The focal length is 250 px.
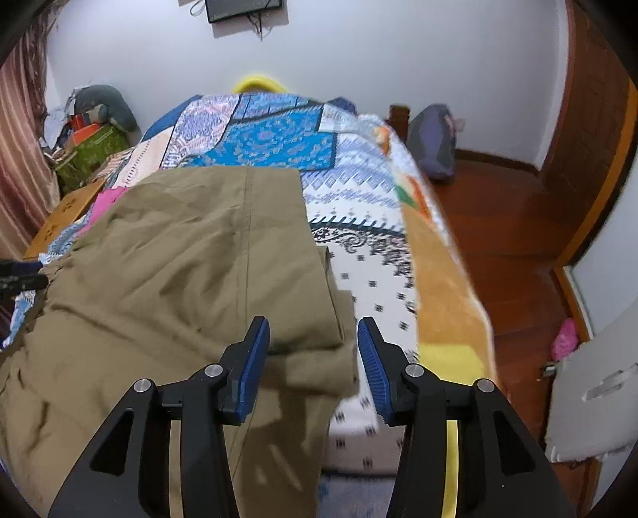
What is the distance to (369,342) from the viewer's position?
0.097 meters

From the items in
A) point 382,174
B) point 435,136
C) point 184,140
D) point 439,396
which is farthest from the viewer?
point 435,136

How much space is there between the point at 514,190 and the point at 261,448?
184.6 cm

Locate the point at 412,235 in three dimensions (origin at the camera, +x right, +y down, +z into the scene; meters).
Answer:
(0.111, -0.032, 0.253)

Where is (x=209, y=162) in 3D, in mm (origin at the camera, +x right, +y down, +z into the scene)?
(-163, -164, 348)

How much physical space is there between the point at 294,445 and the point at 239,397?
0.086 metres

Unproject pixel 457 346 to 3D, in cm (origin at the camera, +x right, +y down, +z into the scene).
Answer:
(12.8, 7.2, 17.9)

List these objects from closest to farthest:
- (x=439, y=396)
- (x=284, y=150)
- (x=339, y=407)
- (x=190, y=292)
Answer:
(x=439, y=396) < (x=339, y=407) < (x=190, y=292) < (x=284, y=150)

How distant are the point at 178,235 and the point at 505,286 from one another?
112.6cm

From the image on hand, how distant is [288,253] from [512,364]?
0.933m

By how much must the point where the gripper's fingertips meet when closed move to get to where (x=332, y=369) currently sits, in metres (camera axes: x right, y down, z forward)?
(0.012, 0.030, 0.016)

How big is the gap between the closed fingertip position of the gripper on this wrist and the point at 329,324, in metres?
0.029

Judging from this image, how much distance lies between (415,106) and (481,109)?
495 mm

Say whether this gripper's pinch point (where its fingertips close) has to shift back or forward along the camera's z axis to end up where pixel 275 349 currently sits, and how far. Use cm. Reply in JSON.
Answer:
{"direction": "forward", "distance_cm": 2.5}

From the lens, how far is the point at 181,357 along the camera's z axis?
5.60 inches

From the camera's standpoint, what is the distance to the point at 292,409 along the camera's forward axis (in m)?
0.132

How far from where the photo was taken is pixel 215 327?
0.156 metres

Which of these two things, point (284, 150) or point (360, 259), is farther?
point (284, 150)

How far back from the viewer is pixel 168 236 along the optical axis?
186 millimetres

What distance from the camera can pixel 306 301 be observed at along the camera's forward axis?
167mm

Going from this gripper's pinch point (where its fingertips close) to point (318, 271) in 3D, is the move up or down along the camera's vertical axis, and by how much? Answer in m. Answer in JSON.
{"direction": "up", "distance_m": 0.032}

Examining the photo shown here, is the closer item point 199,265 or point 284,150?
point 199,265

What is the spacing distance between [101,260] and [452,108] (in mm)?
1729

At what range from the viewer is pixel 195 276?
169 mm

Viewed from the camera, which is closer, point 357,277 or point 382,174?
point 357,277

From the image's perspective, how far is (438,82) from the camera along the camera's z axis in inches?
39.41

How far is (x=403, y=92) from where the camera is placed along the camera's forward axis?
1.096 meters
